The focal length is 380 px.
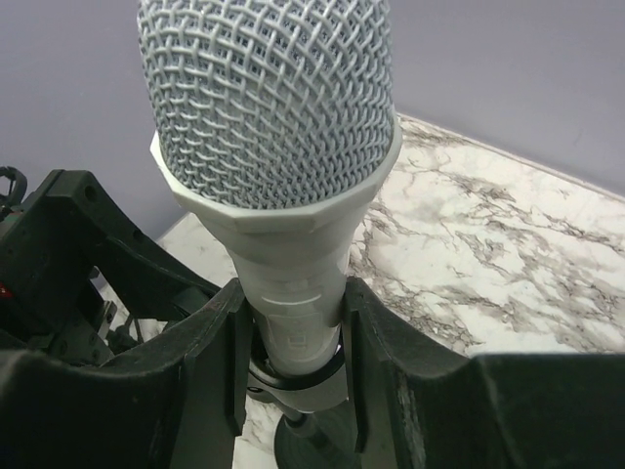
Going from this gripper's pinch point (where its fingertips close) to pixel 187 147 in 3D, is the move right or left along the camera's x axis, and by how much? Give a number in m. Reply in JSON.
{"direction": "left", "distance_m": 0.017}

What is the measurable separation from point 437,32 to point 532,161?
9.60 inches

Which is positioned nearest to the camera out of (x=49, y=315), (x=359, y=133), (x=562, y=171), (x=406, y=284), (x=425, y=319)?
(x=359, y=133)

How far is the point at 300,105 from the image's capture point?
0.063 meters

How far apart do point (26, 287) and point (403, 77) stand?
64.5 centimetres

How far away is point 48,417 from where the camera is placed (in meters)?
0.037

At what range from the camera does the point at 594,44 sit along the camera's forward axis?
424 millimetres

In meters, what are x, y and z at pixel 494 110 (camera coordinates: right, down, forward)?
(0.274, -0.192, 0.580)

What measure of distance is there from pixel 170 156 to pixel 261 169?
19 millimetres

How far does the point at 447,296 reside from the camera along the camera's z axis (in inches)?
19.77

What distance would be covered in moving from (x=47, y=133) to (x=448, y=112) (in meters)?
0.613

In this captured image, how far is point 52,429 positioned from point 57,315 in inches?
6.69

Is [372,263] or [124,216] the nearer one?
[124,216]

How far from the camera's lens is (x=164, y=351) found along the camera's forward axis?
78mm

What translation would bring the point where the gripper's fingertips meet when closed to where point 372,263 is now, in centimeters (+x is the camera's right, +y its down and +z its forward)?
(8.9, 1.9, 40.7)

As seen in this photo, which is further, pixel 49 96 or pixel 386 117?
pixel 49 96

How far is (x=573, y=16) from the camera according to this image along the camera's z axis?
41.9 centimetres

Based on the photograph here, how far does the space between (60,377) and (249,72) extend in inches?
1.89

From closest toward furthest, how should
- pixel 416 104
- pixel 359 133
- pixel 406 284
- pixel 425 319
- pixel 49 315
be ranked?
pixel 359 133 → pixel 49 315 → pixel 425 319 → pixel 406 284 → pixel 416 104

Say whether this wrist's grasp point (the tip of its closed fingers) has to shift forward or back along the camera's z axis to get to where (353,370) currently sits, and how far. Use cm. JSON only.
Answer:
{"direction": "back", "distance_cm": 4.2}

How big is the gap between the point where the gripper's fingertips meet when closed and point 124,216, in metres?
0.109

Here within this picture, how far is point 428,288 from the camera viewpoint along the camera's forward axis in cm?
51.5

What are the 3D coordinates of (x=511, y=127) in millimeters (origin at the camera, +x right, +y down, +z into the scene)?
(299, -166, 580)

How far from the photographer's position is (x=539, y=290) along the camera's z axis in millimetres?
478

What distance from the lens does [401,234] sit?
57.2 cm

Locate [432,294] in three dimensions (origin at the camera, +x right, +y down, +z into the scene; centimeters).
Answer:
(15.5, 7.7, 50.9)
